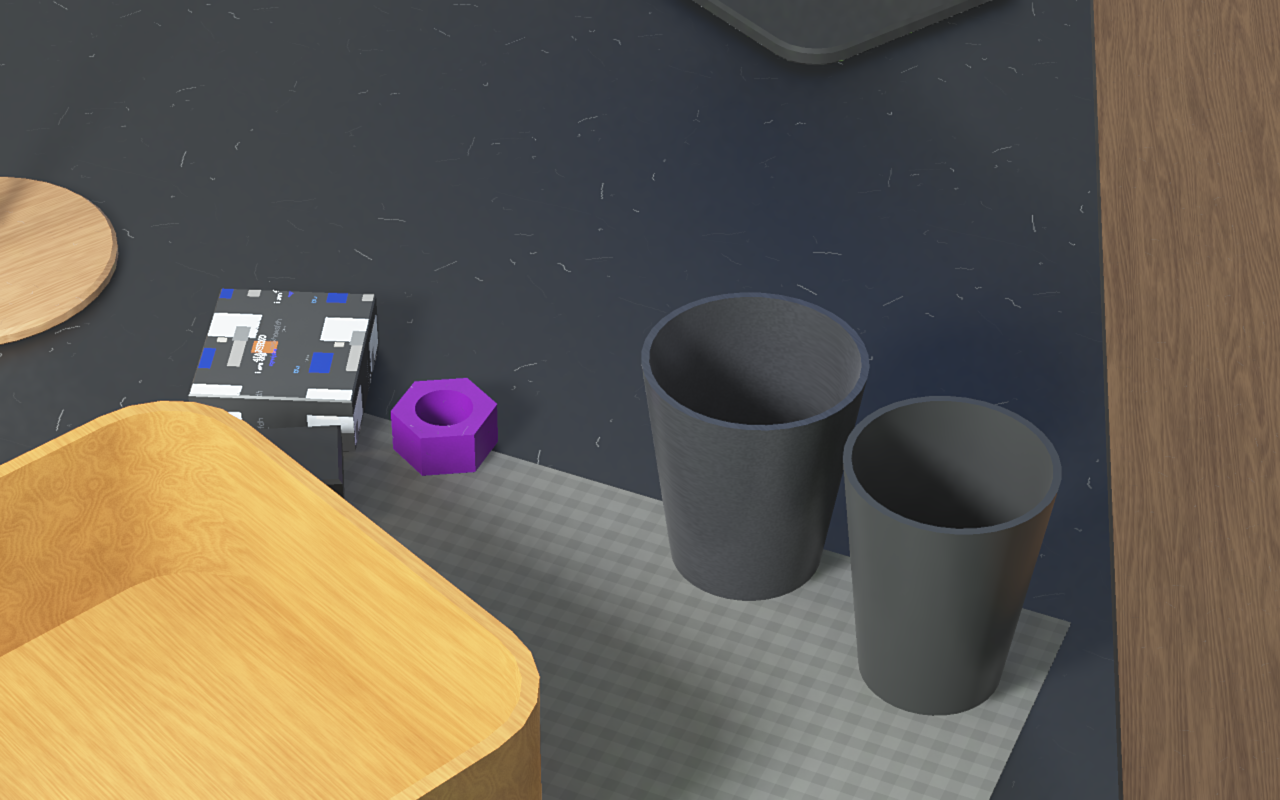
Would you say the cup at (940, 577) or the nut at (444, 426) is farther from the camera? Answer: The nut.
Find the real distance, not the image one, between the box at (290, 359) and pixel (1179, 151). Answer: 1688 millimetres.
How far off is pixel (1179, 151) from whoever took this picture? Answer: 2622 millimetres.
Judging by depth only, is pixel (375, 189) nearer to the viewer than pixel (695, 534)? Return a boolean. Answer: False
